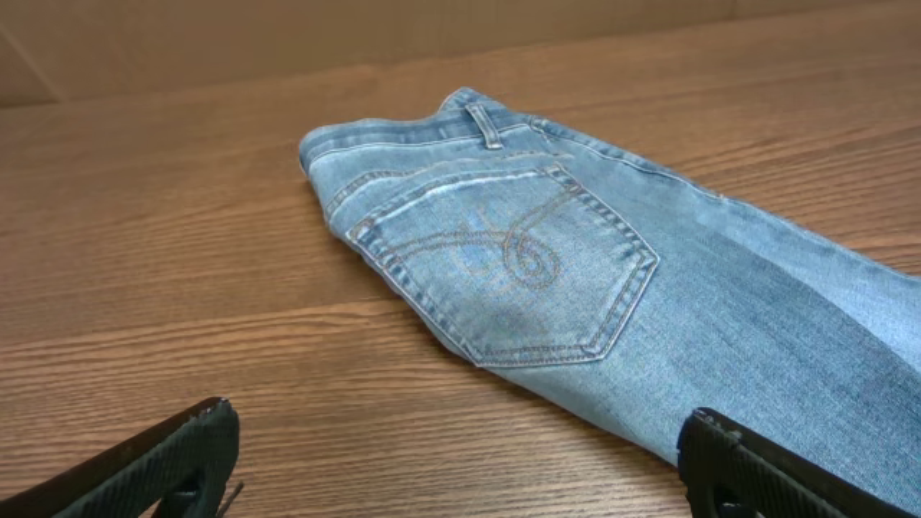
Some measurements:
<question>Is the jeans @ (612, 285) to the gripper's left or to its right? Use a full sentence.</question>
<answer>Relative to the end effector, the jeans falls on the right.</answer>
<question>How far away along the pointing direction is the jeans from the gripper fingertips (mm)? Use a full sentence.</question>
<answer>Measured along the approach axis, the fingertips are short of the jeans by 121 millimeters.</answer>
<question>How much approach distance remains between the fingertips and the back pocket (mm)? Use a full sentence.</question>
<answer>In the pointing direction, the distance still to close between the jaws and the back pocket is 143 millimeters.</answer>
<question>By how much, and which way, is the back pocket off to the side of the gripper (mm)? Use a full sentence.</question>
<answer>The sideways correction needed to align the end effector with the back pocket is 26 millimeters to the right.</answer>
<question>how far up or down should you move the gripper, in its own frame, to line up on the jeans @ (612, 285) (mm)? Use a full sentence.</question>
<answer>For the arm to point straight at the jeans @ (612, 285), its up/down shift in the gripper frame is 35 millimeters down.</answer>
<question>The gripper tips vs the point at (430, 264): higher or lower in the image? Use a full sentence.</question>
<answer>The gripper tips are lower in the image.</answer>
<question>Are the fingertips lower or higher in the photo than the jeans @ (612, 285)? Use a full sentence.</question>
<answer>In the photo, the fingertips appear lower than the jeans @ (612, 285).</answer>
